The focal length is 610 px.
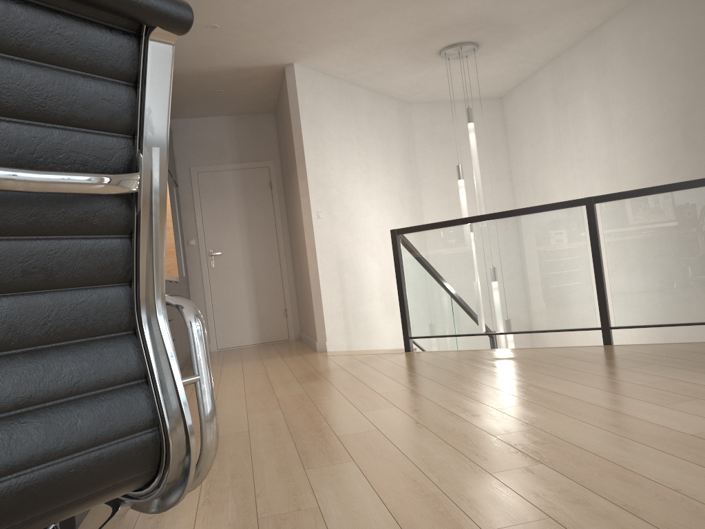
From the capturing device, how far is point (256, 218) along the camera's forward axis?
23.4ft

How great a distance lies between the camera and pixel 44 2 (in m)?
0.59

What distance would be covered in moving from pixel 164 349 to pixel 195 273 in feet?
21.2

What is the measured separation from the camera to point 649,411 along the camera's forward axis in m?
2.38

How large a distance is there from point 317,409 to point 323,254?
2.73 metres

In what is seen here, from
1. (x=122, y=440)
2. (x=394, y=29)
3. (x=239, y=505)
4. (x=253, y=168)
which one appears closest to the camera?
(x=122, y=440)

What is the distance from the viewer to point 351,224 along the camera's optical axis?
6190 millimetres

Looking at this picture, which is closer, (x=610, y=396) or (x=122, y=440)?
(x=122, y=440)

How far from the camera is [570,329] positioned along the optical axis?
4.23 metres

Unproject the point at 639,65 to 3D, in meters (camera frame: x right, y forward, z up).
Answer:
(2.46, 5.23, 1.70)

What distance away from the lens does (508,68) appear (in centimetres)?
662

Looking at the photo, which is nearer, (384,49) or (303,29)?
(303,29)

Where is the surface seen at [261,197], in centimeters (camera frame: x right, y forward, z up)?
(-107, 717, 79)

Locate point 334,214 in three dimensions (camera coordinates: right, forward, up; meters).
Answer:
(-0.17, 5.97, 0.49)

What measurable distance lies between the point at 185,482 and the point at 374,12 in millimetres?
4646

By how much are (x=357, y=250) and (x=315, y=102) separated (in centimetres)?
151

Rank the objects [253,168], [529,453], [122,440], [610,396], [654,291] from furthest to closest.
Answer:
[253,168], [654,291], [610,396], [529,453], [122,440]

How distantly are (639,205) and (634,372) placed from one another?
133 cm

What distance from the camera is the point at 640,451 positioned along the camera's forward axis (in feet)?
6.36

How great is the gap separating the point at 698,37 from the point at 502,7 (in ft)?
4.86

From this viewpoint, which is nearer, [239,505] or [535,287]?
[239,505]

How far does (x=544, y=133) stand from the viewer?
6.86 m

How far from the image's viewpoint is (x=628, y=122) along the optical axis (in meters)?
5.44
